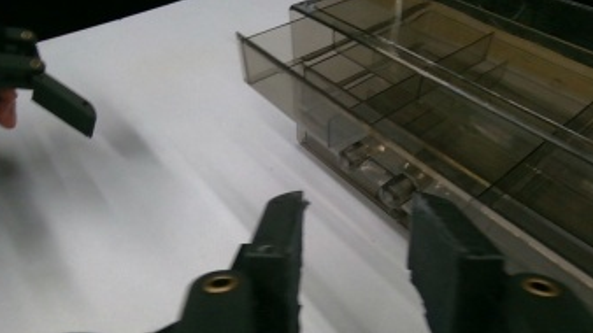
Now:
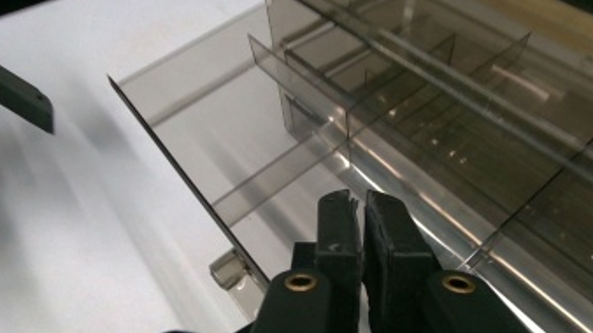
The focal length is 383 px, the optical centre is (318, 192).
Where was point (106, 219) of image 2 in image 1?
[133, 217]
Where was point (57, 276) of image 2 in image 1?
[88, 265]
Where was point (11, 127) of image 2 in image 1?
[40, 137]
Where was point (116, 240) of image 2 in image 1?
[144, 235]
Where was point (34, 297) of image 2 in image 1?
[67, 284]
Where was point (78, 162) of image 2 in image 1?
[105, 167]
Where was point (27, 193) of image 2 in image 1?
[57, 195]
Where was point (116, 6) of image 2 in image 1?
[136, 37]
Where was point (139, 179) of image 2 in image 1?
[163, 182]
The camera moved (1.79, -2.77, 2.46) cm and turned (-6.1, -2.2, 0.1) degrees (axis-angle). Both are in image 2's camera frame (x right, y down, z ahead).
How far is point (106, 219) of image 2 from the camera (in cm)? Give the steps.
Match in image 1: (133, 217)
Lens distortion: small
Corrected for the turn = (133, 217) rotated by (6.1, 2.2, -0.1) degrees = (151, 176)
Disparity in x = 151 − 106 = 45 px
Pixels from centre = 151 − 318 = -167 px
Depth = (focal length × move right − pixels from centre × move ahead) ÷ disparity = (383 × 1.79 − (-167) × 2.46) ÷ 45 = (685.57 − (-410.82)) ÷ 45 = 1096.39 ÷ 45 = 24.4 cm
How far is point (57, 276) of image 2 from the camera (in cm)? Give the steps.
Match in image 1: (88, 265)
Lens distortion: small
Corrected for the turn = (88, 265) rotated by (6.1, 2.2, -0.1) degrees = (111, 223)
Disparity in x = 111 − 57 = 54 px
Pixels from centre = 111 − 318 = -207 px
Depth = (focal length × move right − pixels from centre × move ahead) ÷ disparity = (383 × 1.79 − (-207) × 2.46) ÷ 54 = (685.57 − (-509.22)) ÷ 54 = 1194.79 ÷ 54 = 22.1 cm
